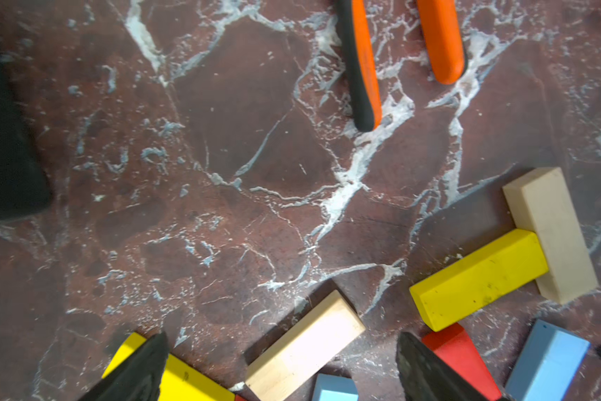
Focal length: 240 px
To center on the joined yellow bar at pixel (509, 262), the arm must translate right.
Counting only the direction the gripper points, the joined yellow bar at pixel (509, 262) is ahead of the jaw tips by 7 cm.
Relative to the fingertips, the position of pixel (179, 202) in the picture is higher.
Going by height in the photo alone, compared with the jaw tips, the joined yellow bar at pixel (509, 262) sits higher.
